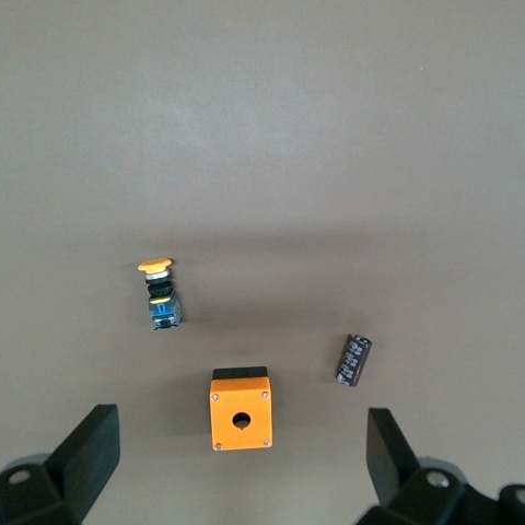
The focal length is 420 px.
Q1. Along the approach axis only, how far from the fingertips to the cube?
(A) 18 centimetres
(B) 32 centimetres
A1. (B) 32 centimetres

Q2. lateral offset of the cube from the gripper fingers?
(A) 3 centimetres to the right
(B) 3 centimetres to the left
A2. (B) 3 centimetres to the left

